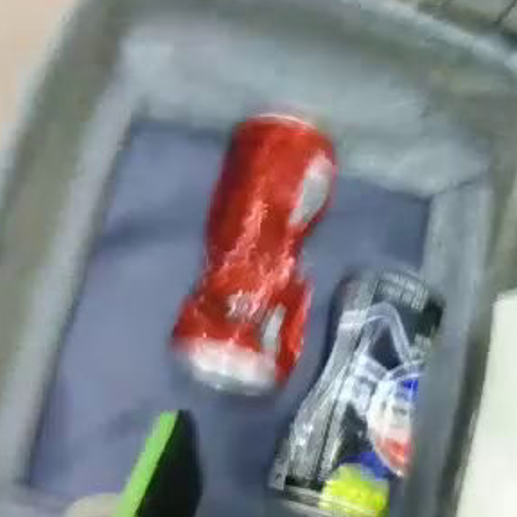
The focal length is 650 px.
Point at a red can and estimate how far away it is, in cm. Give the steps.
Pixel: (257, 254)
Opposite edges: (223, 389), (301, 120)
Size in the image = sqrt((301 - 223)^2 + (389 - 120)^2) = 280 px
True size: about 12.6 cm
Depth = focal length * true size / size in the image = 650 * 12.6 / 280 = 29.2 cm
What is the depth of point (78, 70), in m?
0.252
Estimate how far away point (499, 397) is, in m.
0.269
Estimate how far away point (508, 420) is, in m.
0.258
